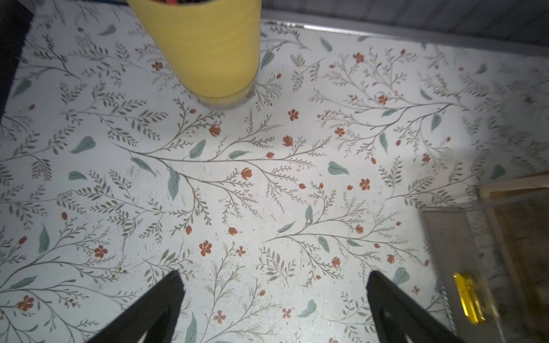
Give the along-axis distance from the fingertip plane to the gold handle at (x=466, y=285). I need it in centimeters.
7.4 centimeters.
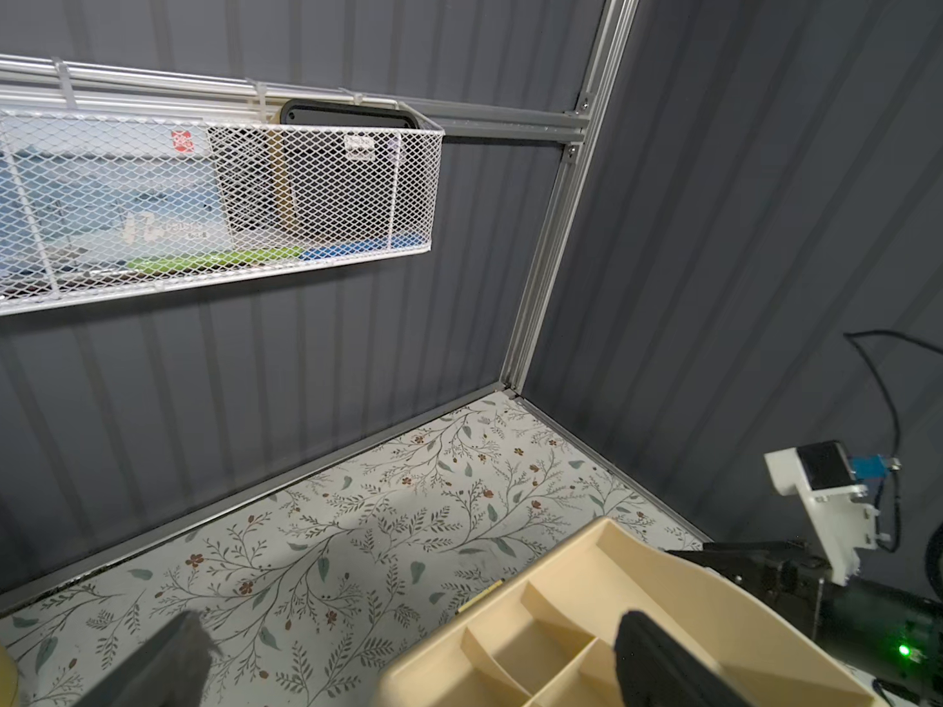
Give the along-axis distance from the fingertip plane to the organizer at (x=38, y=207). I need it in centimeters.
24.6 centimeters.
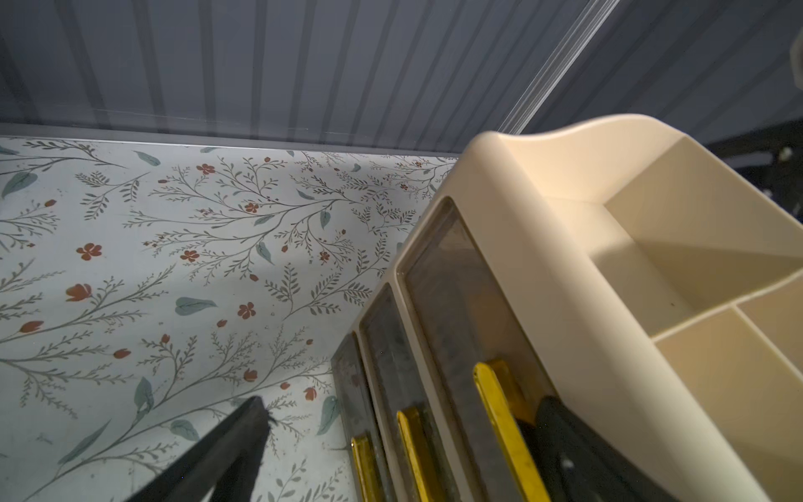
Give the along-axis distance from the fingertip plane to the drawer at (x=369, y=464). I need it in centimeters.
5.3 centimeters.
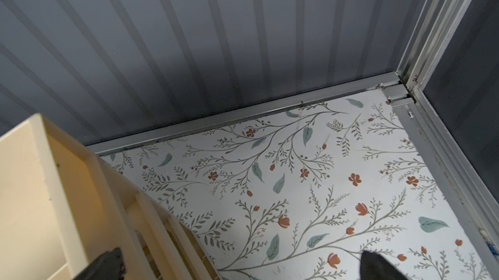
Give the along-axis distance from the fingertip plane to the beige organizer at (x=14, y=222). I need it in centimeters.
5.9 centimeters.
